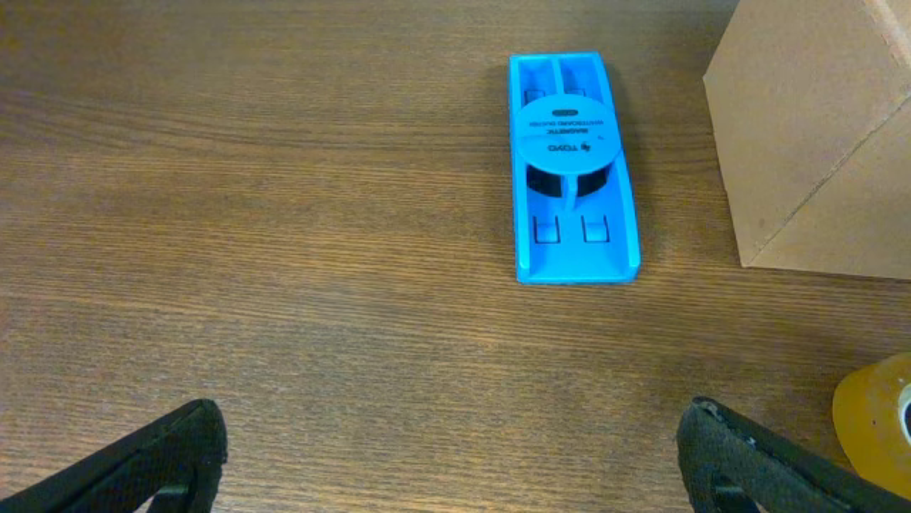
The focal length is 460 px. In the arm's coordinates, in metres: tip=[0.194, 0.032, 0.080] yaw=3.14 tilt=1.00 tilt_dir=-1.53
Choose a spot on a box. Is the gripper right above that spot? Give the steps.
Box: at (807, 77)
Going straight down, the gripper lands at: (471, 474)
Offset right in the picture ~ 0.131 m
Offset up in the picture ~ 0.127 m
Picture right, in the arm's axes = (cos(yaw), sin(yaw)) = (cos(3.14), sin(3.14)) = (-1.000, 0.002)
Picture up, in the arm's axes = (-sin(yaw), cos(yaw)) = (-0.002, -1.000)
Move = offset right * picture right + offset up * picture up = 0.131 * (-1.000, 0.002) + 0.127 * (-0.002, -1.000) = (-0.131, -0.127) m
Target = tip + move = (0.194, 0.032) + (-0.131, -0.127) = (0.063, -0.095) m
Length of the move = sqrt((-0.131)**2 + (-0.127)**2) = 0.182 m
Lined up (within 0.02 m)? 0.182 >= 0.02, so no
